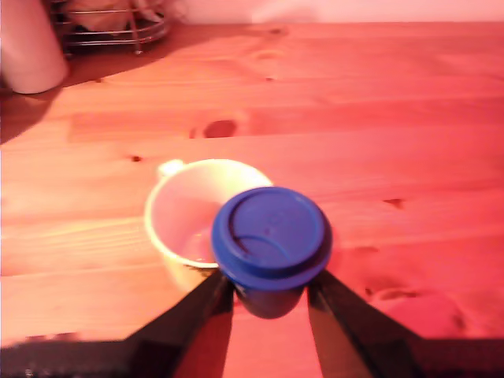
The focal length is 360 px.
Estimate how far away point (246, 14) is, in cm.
50.8
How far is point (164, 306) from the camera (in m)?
0.262
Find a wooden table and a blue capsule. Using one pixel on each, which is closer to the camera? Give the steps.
Wooden table: pixel (410, 117), depth ≈ 40.3 cm
Blue capsule: pixel (272, 241), depth ≈ 9.5 cm
Comparison: 9.5 < 40.3
Answer: blue capsule
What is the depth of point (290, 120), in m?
0.393
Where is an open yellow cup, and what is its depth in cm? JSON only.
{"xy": [189, 216], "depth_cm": 27.2}
